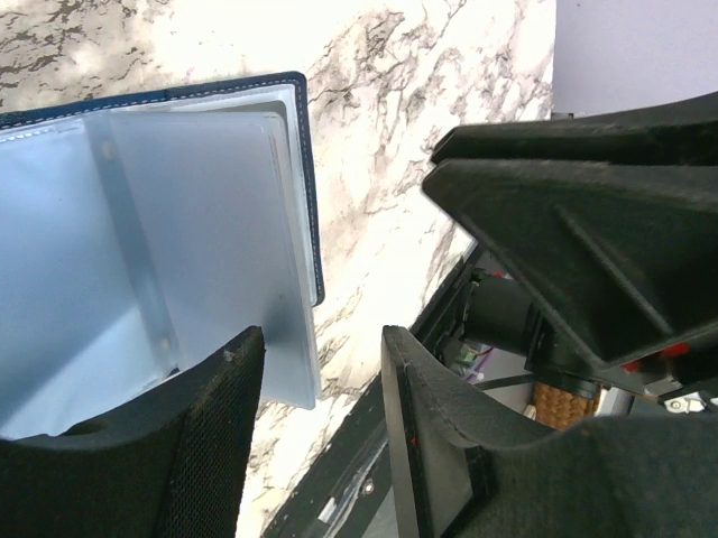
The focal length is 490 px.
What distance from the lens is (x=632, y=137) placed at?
5.49 inches

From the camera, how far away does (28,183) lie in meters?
0.126

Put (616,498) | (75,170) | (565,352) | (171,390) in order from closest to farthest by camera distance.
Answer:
1. (616,498)
2. (171,390)
3. (75,170)
4. (565,352)

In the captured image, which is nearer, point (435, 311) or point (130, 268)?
point (130, 268)

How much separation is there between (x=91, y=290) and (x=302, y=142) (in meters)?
0.117

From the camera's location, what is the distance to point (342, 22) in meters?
0.232

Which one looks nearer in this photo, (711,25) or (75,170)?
(75,170)

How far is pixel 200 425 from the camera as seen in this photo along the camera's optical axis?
8.0 centimetres

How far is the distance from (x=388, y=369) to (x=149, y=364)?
0.093m

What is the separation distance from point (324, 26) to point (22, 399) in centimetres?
18.9

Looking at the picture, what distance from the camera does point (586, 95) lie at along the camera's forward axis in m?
0.575

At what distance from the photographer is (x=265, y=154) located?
122mm

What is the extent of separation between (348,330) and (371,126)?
0.397 ft

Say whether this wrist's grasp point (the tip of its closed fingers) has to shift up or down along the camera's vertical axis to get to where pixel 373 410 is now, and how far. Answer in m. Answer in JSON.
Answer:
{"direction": "down", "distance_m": 0.083}

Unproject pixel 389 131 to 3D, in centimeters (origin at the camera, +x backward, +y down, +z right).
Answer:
(-28.7, -8.1, 1.8)

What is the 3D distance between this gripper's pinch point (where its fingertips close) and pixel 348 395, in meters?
0.180

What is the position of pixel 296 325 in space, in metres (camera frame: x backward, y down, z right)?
(-0.143, 0.017, -0.018)

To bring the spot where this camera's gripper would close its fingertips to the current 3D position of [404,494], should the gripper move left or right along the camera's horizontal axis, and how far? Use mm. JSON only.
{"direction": "right", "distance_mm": 21}

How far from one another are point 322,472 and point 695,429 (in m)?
0.307

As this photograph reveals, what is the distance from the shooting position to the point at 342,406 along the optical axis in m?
0.315

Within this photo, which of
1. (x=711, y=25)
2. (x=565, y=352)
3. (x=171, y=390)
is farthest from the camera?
(x=711, y=25)

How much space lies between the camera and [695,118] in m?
0.136

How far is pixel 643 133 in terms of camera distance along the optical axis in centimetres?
13.8

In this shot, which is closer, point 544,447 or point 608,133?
point 544,447

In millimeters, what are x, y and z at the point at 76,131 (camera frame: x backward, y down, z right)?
(-136, -39, -81)

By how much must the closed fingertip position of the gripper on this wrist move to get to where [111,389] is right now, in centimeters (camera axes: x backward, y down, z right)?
(-1.1, 2.0, -7.2)

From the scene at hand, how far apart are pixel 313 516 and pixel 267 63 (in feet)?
0.896
